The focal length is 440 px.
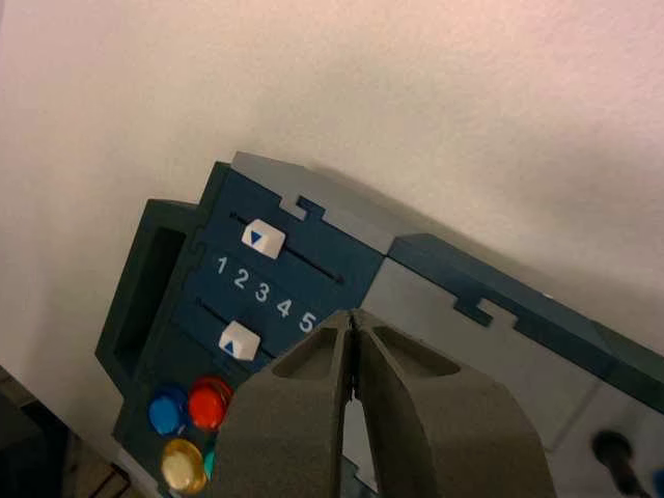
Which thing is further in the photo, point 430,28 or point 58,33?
point 58,33

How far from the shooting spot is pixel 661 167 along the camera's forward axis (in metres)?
0.230

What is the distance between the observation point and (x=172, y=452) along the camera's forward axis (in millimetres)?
258

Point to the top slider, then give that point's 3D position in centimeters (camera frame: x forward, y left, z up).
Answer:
(264, 239), at (21.4, 3.3, 0.5)

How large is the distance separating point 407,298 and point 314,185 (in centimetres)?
8.5

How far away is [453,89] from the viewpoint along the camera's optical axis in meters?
0.272

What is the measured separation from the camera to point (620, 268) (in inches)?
9.44

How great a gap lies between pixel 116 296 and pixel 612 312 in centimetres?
29.5

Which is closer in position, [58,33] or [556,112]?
[556,112]

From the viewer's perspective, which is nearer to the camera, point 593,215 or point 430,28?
point 593,215

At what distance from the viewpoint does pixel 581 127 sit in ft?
0.802

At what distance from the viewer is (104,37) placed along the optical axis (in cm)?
39.5

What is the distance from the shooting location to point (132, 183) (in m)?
0.388

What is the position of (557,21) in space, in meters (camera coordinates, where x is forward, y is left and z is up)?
(0.247, -0.126, 0.128)

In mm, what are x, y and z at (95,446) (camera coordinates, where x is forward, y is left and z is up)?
(423, 230, -193)

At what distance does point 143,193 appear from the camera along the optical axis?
15.04 inches

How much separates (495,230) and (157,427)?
0.767ft

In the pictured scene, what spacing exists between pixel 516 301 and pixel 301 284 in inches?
3.95
